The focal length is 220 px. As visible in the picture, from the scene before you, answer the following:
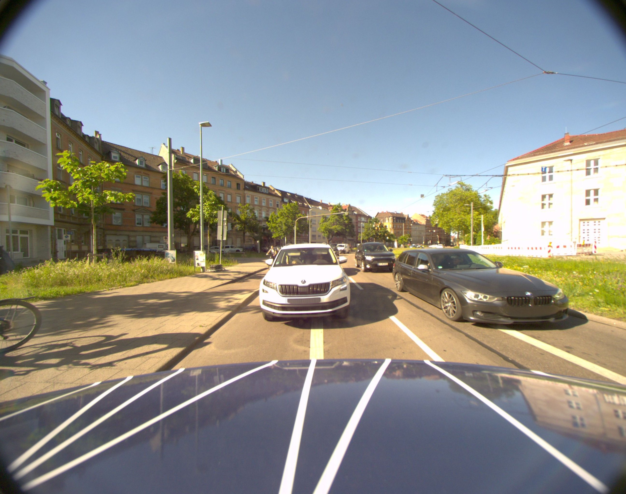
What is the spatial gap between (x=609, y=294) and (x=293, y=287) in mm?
7518

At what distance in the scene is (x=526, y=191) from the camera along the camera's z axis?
96.7ft

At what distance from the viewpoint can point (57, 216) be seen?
24.7m

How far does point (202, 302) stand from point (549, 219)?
40.3 meters

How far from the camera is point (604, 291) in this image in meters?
5.43

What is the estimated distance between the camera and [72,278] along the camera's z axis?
7.93 m

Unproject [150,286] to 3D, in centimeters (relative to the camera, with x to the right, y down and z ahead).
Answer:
(-650, 146, 874)

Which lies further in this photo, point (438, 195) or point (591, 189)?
point (438, 195)

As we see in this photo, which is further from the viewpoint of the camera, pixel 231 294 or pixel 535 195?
pixel 535 195

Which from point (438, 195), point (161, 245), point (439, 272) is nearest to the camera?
point (439, 272)

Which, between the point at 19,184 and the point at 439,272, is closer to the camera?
the point at 439,272

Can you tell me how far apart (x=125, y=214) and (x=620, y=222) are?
68212mm

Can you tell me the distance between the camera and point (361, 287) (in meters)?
8.58

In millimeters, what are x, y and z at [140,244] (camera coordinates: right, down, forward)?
(-31211, -871, 39461)

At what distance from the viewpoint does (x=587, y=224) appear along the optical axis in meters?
26.5

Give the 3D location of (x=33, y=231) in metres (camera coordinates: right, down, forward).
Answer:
(-29.17, -1.91, 22.88)

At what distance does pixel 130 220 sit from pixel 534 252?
180ft

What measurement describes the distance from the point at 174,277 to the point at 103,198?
4218mm

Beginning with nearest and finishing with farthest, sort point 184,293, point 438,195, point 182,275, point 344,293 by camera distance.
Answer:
point 344,293
point 184,293
point 182,275
point 438,195

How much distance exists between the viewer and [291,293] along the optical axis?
3.94 metres

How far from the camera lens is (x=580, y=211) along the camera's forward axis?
26564 millimetres

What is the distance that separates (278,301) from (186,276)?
9297 mm

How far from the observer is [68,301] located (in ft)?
20.2
